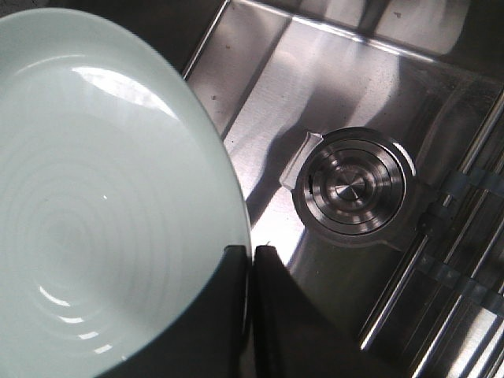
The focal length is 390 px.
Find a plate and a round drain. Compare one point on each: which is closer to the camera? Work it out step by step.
Plate: at (123, 208), depth ≈ 16.0 cm
Round drain: at (350, 187), depth ≈ 42.9 cm
Depths: 16.0 < 42.9
Closer to the camera: plate
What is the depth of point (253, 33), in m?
0.521
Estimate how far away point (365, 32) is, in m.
0.463
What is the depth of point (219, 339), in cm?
6.9
